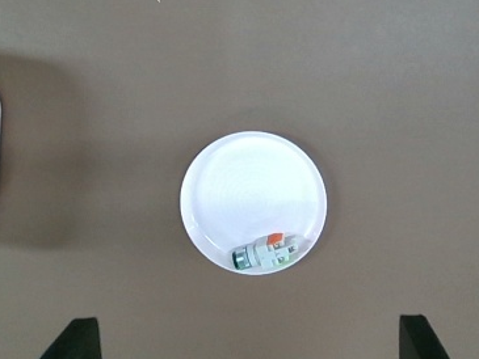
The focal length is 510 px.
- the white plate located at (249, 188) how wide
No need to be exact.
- 18 centimetres
